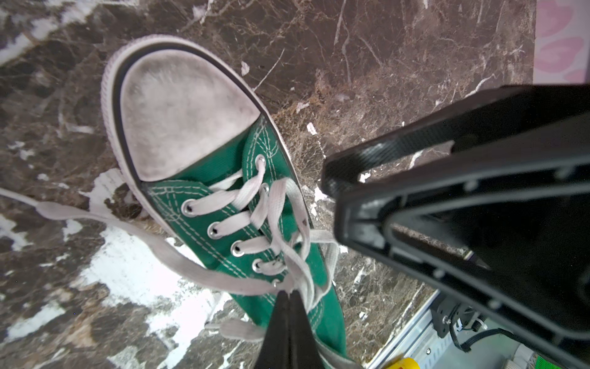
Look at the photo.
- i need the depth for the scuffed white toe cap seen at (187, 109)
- 0.099 m or so.
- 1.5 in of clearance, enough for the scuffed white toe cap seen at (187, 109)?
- no
